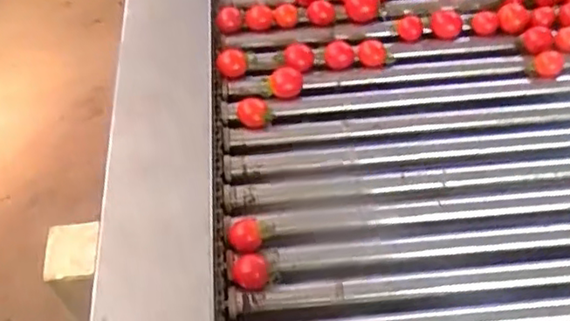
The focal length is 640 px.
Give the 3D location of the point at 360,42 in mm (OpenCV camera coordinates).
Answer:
(73, -113, 613)

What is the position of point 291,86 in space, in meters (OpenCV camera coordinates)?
(0.006, -0.067, 0.578)

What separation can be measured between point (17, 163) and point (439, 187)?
4.241 feet

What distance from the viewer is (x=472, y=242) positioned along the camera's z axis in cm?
50.1

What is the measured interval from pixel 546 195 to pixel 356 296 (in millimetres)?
183

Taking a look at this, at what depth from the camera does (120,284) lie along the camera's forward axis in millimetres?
447

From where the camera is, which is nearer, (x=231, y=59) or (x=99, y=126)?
(x=231, y=59)

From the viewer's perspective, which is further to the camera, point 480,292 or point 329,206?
point 329,206

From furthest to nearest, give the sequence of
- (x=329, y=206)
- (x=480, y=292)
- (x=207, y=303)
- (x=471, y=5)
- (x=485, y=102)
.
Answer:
1. (x=471, y=5)
2. (x=485, y=102)
3. (x=329, y=206)
4. (x=480, y=292)
5. (x=207, y=303)

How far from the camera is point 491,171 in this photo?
53.8cm

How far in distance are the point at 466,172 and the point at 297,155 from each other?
14.5 cm

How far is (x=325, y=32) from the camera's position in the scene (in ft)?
2.077

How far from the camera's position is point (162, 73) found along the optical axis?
0.584m

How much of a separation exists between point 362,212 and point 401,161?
0.199 feet

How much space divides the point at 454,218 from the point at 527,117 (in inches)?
5.15

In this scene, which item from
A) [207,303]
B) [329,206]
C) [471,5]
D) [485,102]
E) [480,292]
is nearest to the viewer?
[207,303]

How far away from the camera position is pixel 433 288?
480 millimetres

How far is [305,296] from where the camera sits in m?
0.479

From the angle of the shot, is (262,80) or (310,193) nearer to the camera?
(310,193)

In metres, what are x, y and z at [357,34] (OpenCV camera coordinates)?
(0.071, -0.124, 0.629)

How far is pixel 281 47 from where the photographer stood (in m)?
0.624

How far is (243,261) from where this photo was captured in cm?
47.4

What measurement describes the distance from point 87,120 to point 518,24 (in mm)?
1250
